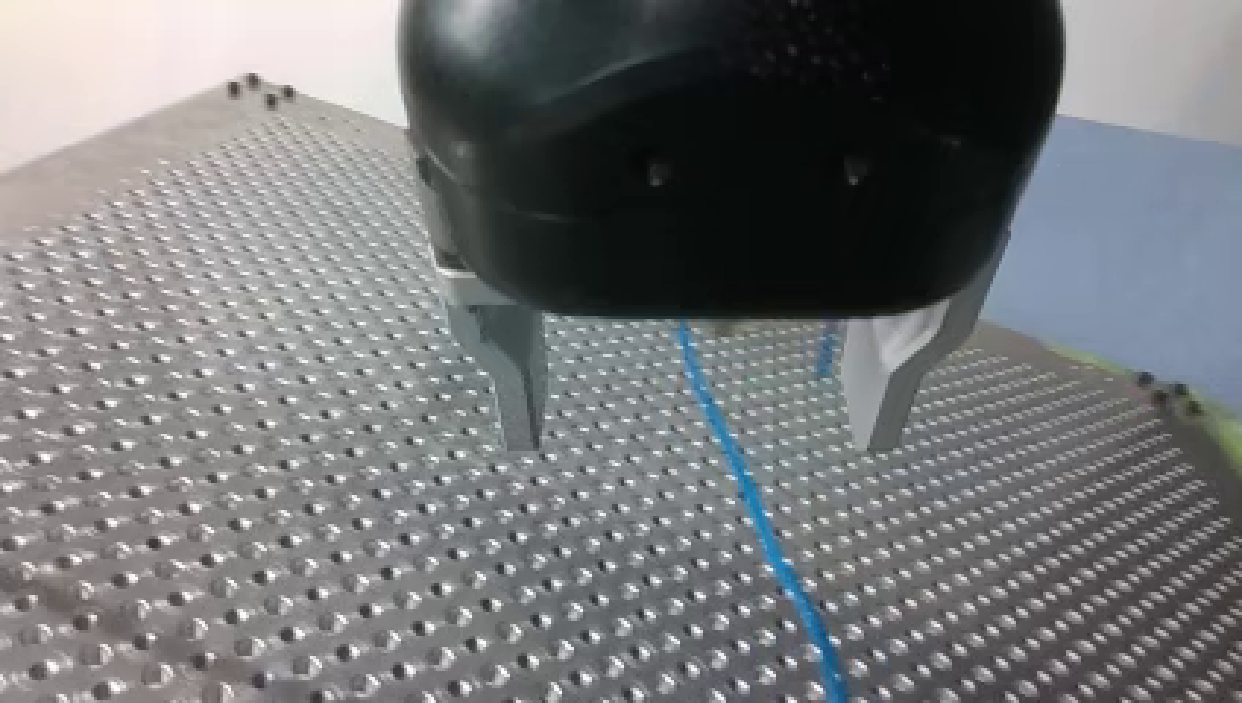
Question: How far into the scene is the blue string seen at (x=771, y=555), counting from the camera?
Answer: around 40.5 cm

